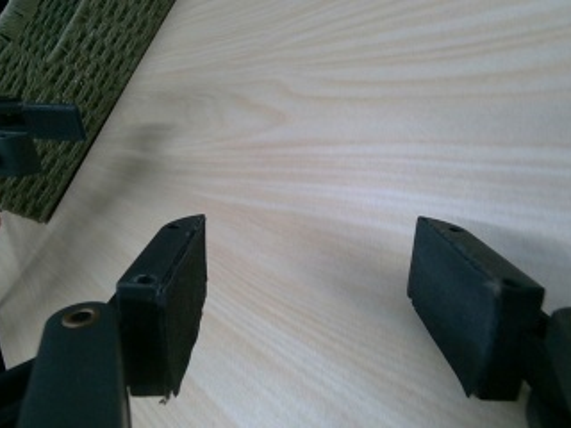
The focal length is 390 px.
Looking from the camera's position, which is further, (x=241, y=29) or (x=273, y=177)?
(x=241, y=29)

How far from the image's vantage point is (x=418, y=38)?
0.166 metres

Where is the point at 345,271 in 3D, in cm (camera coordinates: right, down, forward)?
(2.1, 2.1, 14.1)

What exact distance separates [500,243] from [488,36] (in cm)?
8.1

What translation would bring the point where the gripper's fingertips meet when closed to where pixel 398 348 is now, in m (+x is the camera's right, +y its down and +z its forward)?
(0.030, 0.034, 0.005)

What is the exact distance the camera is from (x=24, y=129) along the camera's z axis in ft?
0.846

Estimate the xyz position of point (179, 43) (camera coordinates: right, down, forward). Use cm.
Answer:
(-10.1, -16.2, 36.4)

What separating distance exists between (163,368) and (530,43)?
148 mm

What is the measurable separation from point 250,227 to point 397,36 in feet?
0.358

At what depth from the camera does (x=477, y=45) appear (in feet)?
0.476

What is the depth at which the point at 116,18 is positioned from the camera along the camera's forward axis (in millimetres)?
400

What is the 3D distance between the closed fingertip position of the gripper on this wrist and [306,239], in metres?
0.047

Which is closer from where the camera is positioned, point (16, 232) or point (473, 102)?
point (473, 102)

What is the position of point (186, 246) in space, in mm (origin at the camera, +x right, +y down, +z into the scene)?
(-19, 6, 74)

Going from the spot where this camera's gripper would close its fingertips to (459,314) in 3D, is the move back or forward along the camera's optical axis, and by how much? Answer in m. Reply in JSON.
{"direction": "back", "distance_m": 0.039}

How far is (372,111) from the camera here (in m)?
0.166

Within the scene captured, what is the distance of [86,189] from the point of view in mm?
363

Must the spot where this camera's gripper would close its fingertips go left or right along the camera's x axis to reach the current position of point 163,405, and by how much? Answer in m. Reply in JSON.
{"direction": "left", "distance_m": 0.060}

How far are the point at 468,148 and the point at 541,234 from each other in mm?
37

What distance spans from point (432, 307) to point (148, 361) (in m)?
0.060

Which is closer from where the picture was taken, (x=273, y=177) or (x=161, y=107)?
(x=273, y=177)

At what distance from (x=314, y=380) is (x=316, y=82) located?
0.463 ft

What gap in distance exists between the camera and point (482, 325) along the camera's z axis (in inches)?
2.57

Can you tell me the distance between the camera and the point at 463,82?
0.467ft

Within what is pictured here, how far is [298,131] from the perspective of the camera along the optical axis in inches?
7.56

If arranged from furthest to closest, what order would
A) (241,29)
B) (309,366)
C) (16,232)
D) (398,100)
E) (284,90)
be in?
(16,232) → (241,29) → (284,90) → (398,100) → (309,366)

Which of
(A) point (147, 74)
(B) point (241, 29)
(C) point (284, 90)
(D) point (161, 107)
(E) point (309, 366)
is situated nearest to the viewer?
(E) point (309, 366)
